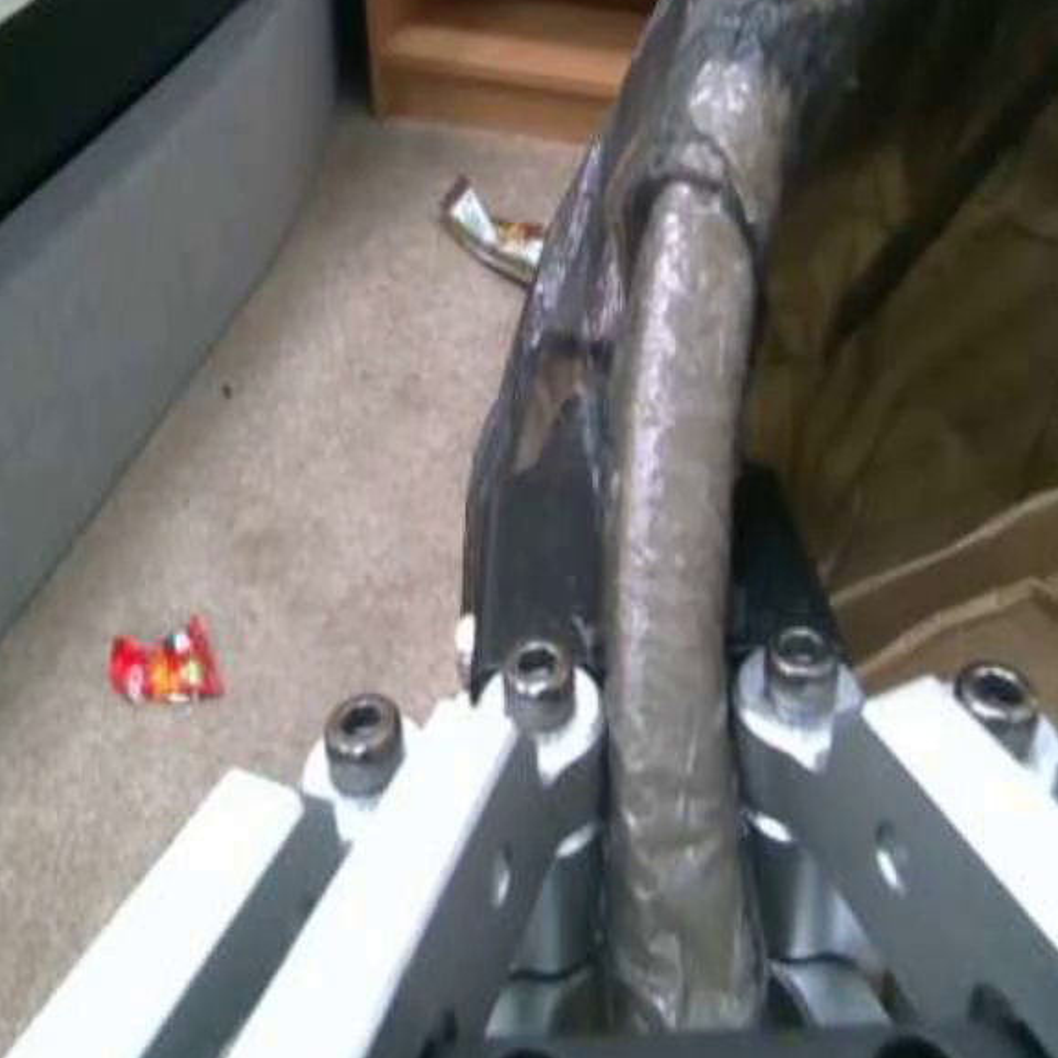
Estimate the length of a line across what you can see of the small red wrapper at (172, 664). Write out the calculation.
Actual size ≈ 7.3 cm
Edges: (109, 682), (214, 654)
Size in pixels = sqrt((214 - 109)^2 + (682 - 654)^2) = 109 px
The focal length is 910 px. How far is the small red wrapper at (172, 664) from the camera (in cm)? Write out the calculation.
Distance from the camera = focal length * actual size / size in pixels = 910 * 7.3 / 109 = 60.9 cm
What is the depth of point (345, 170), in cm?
106.1
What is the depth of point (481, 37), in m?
1.177
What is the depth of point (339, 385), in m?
0.828
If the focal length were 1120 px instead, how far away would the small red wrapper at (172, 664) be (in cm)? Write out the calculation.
Distance from the camera = focal length * actual size / size in pixels = 1120 * 7.3 / 109 = 75.0 cm
